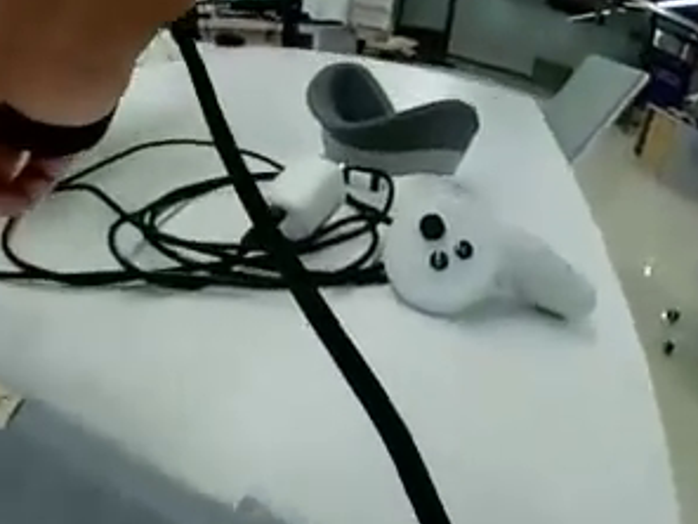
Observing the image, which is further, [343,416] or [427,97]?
[427,97]

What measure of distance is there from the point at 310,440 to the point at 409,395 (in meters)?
0.05

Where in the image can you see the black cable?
(324, 326)

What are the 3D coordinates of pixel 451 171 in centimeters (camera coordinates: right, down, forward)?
(9.2, -8.5, 44.6)

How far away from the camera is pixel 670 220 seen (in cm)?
344.5

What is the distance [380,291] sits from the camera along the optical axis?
293 millimetres

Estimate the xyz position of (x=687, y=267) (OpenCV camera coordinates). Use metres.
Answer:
(2.143, -0.083, 2.675)

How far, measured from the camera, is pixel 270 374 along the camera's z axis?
22.0 cm

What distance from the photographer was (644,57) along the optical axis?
5.51m

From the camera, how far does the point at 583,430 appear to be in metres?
0.22

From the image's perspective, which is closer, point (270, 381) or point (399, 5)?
point (270, 381)

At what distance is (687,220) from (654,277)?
1.76 m

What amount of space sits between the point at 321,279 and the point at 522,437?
0.14m

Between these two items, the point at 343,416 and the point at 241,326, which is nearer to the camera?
the point at 343,416

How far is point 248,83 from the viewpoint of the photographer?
81.0 centimetres

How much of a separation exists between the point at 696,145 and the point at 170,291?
5766 mm

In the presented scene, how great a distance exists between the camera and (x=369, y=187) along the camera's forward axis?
0.40 meters

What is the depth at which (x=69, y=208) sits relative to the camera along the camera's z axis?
34.1 centimetres
